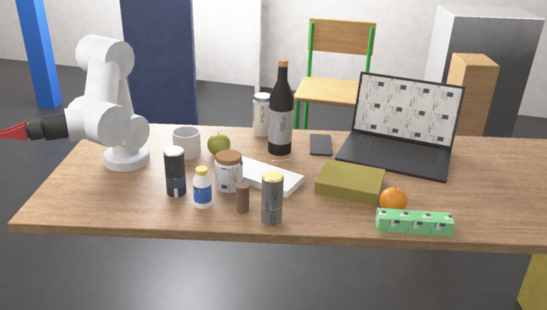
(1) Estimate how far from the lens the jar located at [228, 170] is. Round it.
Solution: approx. 1.3 metres
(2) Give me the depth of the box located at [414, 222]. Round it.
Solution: approx. 1.2 metres
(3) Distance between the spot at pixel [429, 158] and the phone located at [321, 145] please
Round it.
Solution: approx. 0.3 metres
